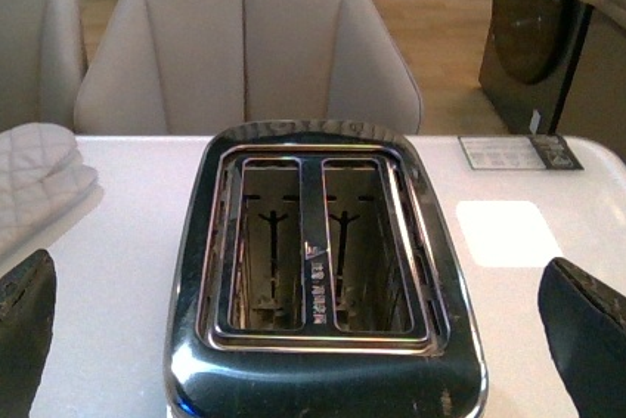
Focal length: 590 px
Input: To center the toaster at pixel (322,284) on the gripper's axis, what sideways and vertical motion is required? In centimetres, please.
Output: Right by 3.0 centimetres, down by 14.8 centimetres.
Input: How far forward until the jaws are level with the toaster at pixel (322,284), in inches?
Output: 6.0 inches.
